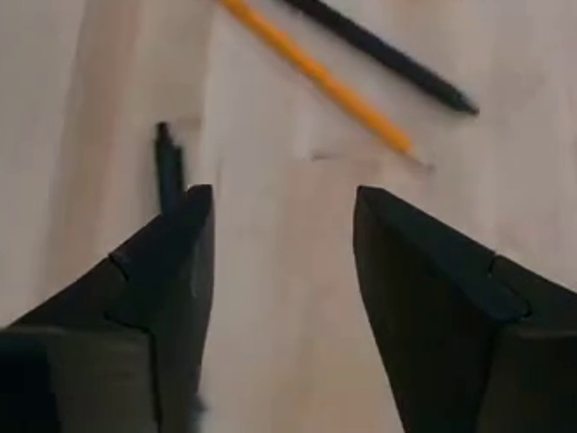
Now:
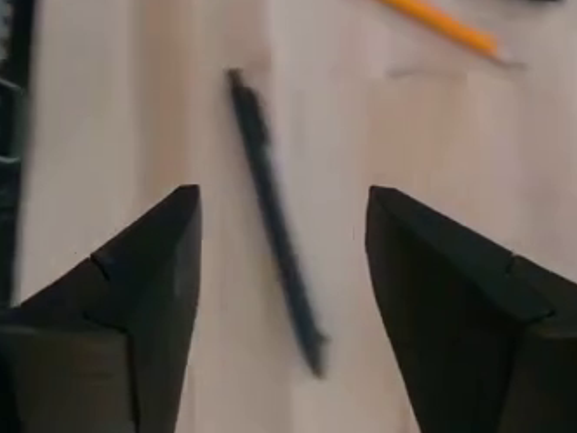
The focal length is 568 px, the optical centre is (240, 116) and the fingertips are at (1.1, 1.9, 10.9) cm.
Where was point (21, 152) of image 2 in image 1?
out of view
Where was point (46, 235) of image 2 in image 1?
out of view
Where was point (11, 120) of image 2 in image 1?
out of view
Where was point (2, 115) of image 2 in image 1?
out of view
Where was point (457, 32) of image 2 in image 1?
[380, 126]
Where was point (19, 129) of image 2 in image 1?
out of view
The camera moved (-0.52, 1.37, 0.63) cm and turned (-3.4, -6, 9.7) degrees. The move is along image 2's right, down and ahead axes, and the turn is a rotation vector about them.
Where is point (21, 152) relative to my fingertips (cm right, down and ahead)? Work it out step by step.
Match in image 1: out of view, so can't triangulate
Depth by eye ~ 30.3 cm
Right of the camera = (x - centre x) * depth / focal length = (21 - 240) * 30.3 / 568 = -11.7 cm
Down from the camera = (y - centre y) * depth / focal length = (152 - 116) * 30.3 / 568 = 1.9 cm
Offset = (right, down, depth) - fingertips = (-11.7, 1.9, 30.3) - (1.1, 1.9, 10.9) = (-12.8, 0.0, 19.4) cm
Between the fingers? no
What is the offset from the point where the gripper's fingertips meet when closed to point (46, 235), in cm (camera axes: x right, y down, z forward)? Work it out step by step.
Match in image 1: out of view, so can't triangulate
Depth by eye ~ 29.1 cm
Right of the camera = (x - centre x) * depth / focal length = (46 - 240) * 29.1 / 568 = -9.9 cm
Down from the camera = (y - centre y) * depth / focal length = (235 - 116) * 29.1 / 568 = 6.1 cm
Offset = (right, down, depth) - fingertips = (-9.9, 6.1, 29.1) - (1.1, 1.9, 10.9) = (-11.0, 4.2, 18.2) cm
Between the fingers? no
